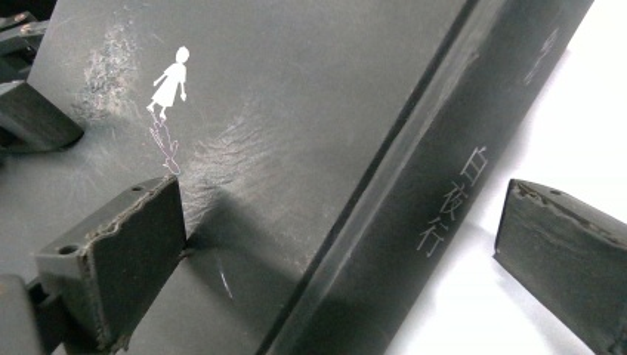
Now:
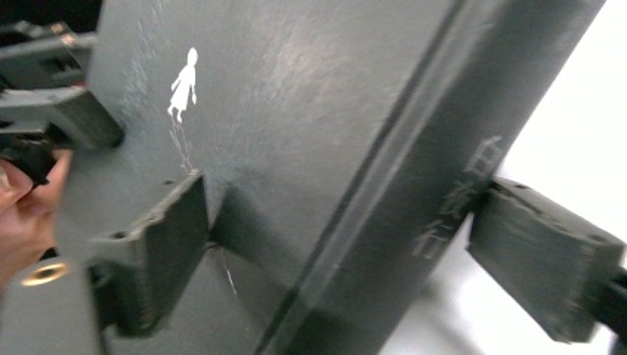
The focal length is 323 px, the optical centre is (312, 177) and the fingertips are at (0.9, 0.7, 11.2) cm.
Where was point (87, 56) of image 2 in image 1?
[38, 47]
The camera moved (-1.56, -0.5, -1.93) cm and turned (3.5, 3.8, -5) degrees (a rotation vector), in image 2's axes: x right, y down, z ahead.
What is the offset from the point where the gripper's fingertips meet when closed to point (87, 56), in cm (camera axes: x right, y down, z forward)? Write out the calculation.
Same point in image 1: (38, 47)
Lens distortion: small
Without the rotation = (38, 47) rotated by (-3.5, -3.8, 5) degrees = (19, 38)
Disparity in x = 19 - 87 = -68 px
Pixels from centre = 19 - 312 = -293 px
Depth = (focal length * move right - pixels from centre * move ahead) / disparity = (323 * (-1.56) - (-293) * (-1.93)) / (-68) = (-503.88 - 565.49) / (-68) = -1069.37 / (-68) = 15.7 cm
Right of the camera ~ -11.1 cm
Down from the camera ~ -5.9 cm
From the fingertips = (right, down, depth) - fingertips = (-11.1, -5.9, 15.7) - (0.9, 0.7, 11.2) = (-12.0, -6.6, 4.5) cm
If I closed now, would that point be between the fingertips? no
